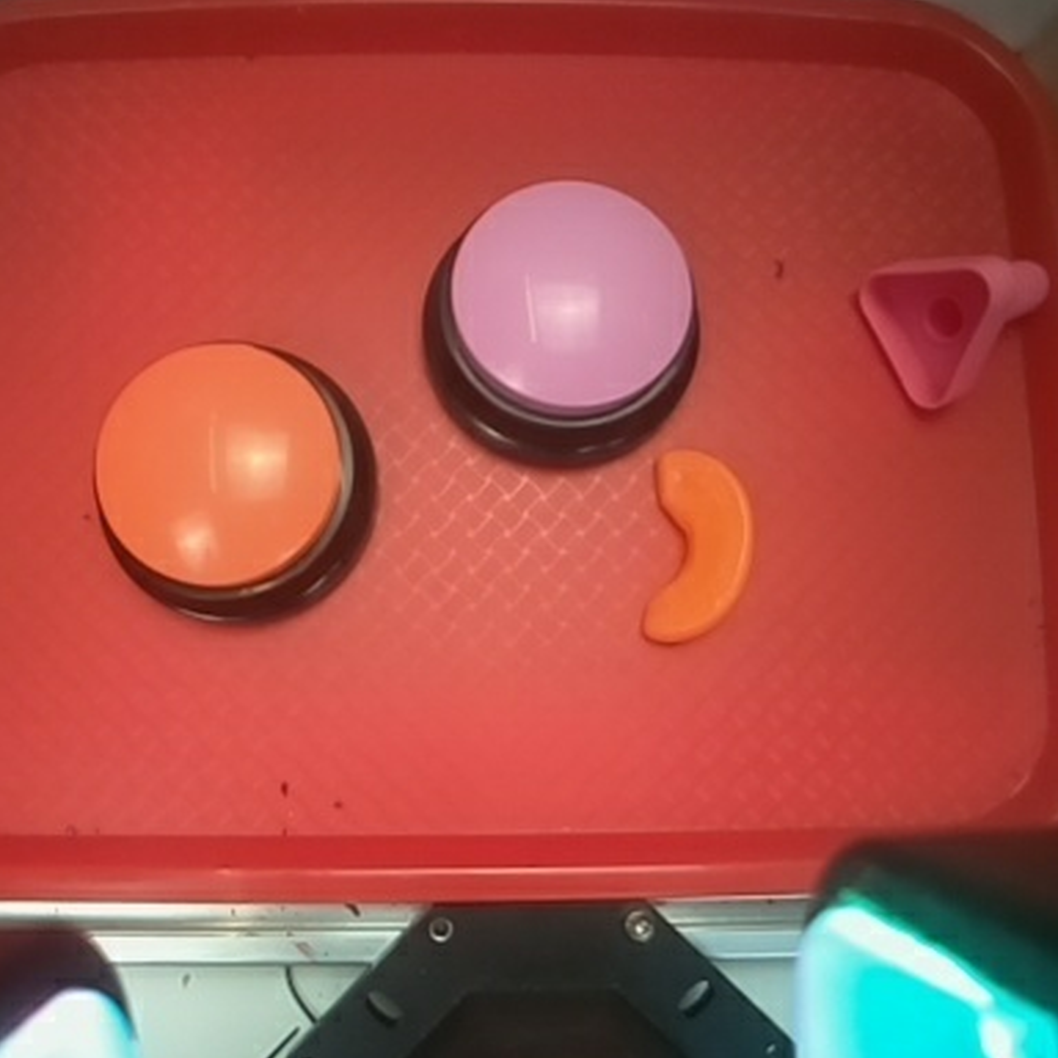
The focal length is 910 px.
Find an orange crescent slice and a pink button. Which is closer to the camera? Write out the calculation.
Orange crescent slice: pixel (698, 544), depth ≈ 28.8 cm
Pink button: pixel (568, 298), depth ≈ 26.1 cm
Comparison: 26.1 < 28.8
Answer: pink button
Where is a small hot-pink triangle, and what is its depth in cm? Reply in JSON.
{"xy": [946, 320], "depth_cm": 28.6}
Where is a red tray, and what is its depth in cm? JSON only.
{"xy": [464, 783], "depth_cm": 28.8}
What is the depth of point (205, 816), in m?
0.29
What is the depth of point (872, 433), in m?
0.30
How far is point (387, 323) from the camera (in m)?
0.29
